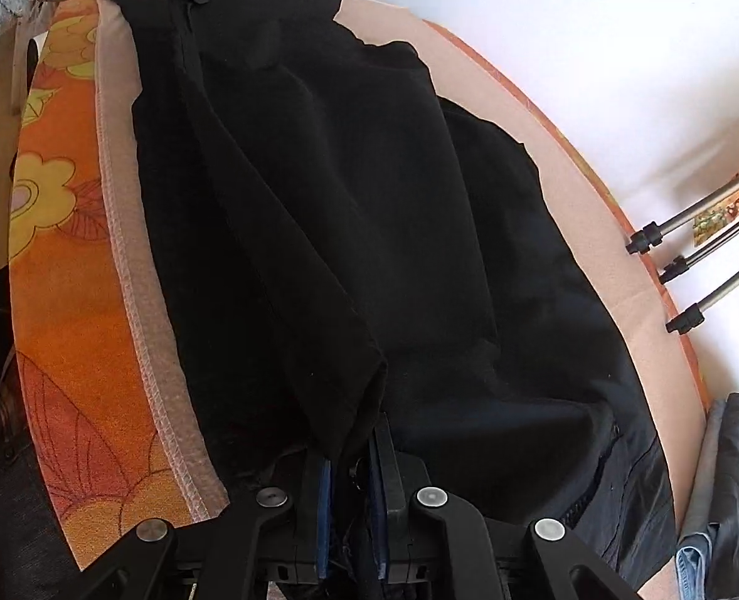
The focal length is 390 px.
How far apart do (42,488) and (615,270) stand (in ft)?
1.487

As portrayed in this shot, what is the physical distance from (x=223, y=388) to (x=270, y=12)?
0.999 ft

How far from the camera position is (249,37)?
0.221 metres

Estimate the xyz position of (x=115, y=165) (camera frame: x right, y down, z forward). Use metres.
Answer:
(-0.119, -0.066, 0.147)

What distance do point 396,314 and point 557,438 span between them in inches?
3.95

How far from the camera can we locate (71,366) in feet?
0.346

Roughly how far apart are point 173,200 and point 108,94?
0.106 m

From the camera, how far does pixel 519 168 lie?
0.875 ft

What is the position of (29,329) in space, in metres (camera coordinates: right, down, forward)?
(-0.126, 0.009, 0.102)

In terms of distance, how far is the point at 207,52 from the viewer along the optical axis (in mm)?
198

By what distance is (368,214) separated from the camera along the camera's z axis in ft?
0.567

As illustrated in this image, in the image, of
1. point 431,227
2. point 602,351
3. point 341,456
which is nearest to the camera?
point 341,456

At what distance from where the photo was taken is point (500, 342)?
186 millimetres

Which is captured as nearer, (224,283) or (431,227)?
(224,283)

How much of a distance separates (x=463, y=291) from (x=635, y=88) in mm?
514

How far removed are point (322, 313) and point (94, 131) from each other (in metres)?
0.165

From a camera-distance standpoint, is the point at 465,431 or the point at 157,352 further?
the point at 465,431

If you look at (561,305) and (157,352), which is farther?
(561,305)

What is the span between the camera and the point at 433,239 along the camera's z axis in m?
0.180

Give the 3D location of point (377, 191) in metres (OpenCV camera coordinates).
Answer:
(0.004, -0.052, 0.182)

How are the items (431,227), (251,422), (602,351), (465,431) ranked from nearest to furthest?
(251,422)
(465,431)
(431,227)
(602,351)

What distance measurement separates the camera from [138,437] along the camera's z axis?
0.107 meters

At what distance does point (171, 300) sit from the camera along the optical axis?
0.134 m
